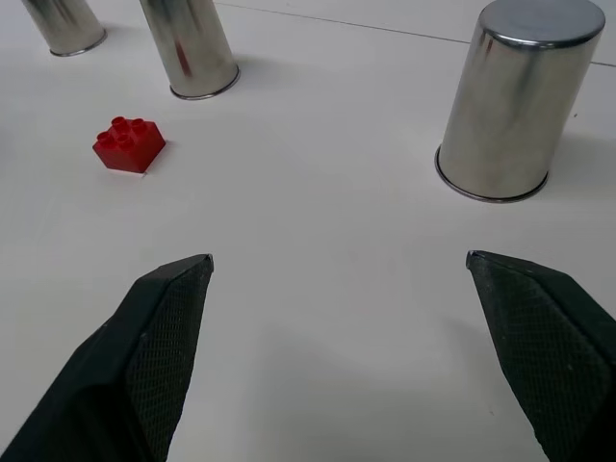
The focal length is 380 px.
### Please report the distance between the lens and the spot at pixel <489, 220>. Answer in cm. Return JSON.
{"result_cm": 18.7}

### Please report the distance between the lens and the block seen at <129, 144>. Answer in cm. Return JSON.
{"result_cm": 22.9}

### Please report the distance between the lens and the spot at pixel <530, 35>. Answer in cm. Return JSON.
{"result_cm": 14.6}

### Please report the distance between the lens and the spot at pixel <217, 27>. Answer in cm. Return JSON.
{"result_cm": 27.0}

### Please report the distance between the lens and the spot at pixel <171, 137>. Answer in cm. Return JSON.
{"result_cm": 26.2}

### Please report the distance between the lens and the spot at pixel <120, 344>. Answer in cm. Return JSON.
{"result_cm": 6.1}

